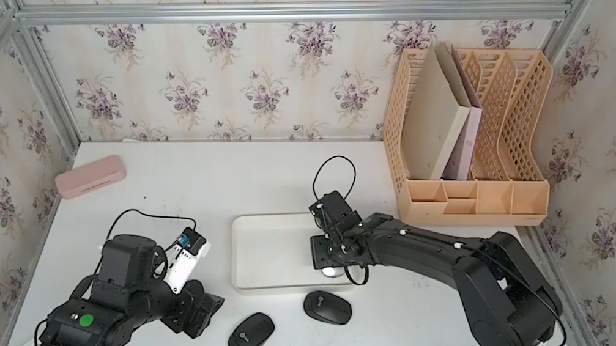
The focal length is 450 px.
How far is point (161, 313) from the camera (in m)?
0.63
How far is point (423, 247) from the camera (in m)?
0.60
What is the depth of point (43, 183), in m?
1.11
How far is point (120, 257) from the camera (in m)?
0.56
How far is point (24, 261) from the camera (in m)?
1.02
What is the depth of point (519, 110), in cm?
113.9
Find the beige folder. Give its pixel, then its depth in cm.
(435, 109), 100.9 cm
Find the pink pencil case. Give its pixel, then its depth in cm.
(81, 179), 111.5 cm
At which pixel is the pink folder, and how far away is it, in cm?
(460, 167), 100.6 cm
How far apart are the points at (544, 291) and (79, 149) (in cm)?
111.5
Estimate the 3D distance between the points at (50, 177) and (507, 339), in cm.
104.6
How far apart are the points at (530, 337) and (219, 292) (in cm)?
60.9
